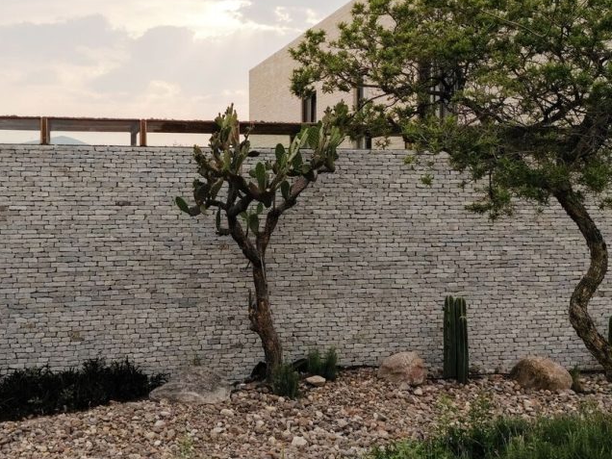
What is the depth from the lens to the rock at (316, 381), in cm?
1064.8
